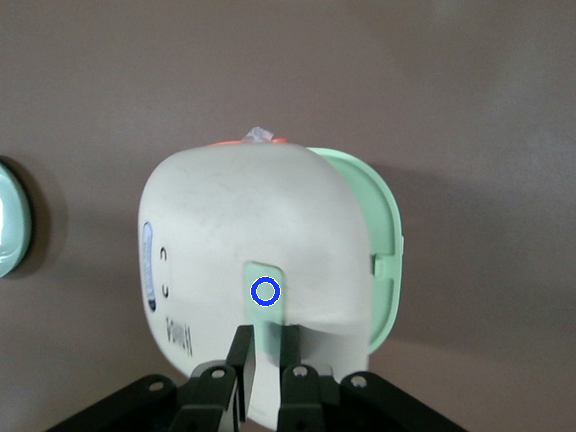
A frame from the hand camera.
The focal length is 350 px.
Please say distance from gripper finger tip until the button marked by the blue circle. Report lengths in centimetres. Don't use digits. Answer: Two centimetres.
